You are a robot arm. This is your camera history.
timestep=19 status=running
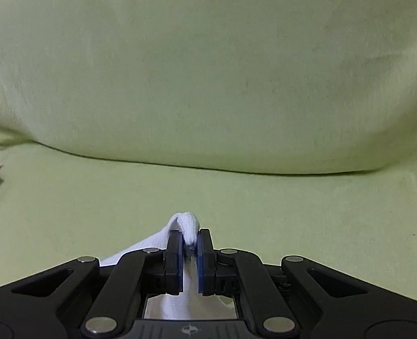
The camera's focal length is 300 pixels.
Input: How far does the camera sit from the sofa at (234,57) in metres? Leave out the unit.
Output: 0.347
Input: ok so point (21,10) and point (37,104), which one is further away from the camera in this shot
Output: point (37,104)
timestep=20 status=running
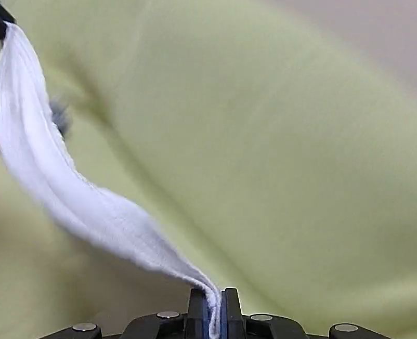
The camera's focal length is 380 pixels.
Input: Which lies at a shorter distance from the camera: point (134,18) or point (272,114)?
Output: point (272,114)
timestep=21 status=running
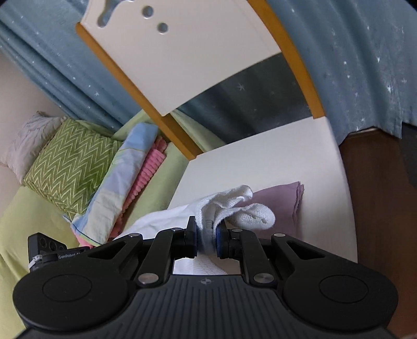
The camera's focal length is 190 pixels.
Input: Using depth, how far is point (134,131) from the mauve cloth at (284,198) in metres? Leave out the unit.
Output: 0.604
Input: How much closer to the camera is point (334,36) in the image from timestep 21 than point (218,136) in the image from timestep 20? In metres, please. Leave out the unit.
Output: 0.366
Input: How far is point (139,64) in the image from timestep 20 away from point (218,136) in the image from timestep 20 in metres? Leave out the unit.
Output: 0.279
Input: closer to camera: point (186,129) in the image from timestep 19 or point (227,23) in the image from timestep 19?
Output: point (227,23) in the image from timestep 19
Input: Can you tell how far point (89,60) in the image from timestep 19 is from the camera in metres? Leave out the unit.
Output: 0.402
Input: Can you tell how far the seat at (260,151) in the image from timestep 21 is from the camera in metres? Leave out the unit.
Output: 0.370
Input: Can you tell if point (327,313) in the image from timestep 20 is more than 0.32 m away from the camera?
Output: Yes.
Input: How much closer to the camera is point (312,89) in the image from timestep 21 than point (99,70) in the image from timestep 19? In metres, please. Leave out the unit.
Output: 0.133
